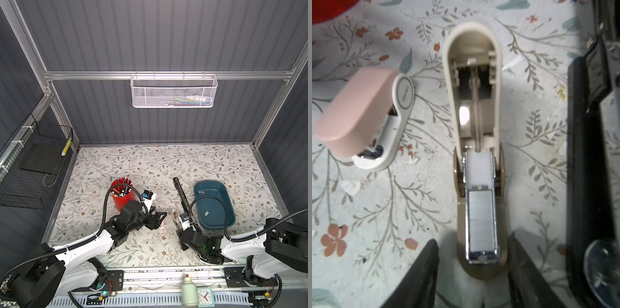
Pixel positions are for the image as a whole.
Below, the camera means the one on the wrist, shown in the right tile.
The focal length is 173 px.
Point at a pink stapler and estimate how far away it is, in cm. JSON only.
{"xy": [361, 111], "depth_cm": 9.3}
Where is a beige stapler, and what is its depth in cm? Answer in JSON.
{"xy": [476, 127], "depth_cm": 8.6}
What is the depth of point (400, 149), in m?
0.125
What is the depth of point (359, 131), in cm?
9.1
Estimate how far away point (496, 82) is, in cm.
7.1
